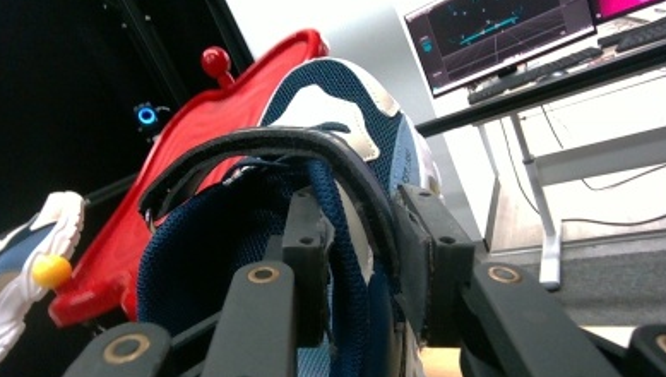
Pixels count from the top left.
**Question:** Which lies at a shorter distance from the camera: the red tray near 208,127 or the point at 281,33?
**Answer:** the red tray near 208,127

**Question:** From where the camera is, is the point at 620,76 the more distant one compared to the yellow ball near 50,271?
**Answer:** yes

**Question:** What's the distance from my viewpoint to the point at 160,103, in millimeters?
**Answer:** 1509 millimeters

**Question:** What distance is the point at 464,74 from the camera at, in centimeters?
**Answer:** 153.3 centimeters

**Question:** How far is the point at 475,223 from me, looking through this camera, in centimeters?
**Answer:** 175.7 centimeters

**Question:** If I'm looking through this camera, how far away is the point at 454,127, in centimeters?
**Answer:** 104.7 centimeters

